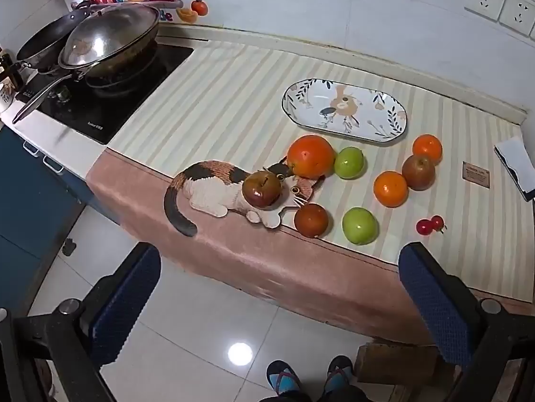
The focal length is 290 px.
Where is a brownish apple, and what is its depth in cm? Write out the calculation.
Pixel: (261, 189)
Edges: (246, 199), (277, 178)
Apparent size = sqrt((277 - 246)^2 + (199 - 178)^2) = 37 px
Physical size ≈ 6.5 cm
Distance from the camera = focal length * physical size / apparent size = 290 * 6.5 / 37 = 50.9 cm
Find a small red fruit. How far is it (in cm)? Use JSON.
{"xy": [425, 227], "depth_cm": 46.6}
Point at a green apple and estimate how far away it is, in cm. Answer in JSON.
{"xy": [359, 223], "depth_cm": 45.2}
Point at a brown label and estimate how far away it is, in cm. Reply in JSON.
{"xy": [475, 173], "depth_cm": 54.6}
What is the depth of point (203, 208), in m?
0.53
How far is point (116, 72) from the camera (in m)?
0.68
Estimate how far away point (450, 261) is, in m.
0.44
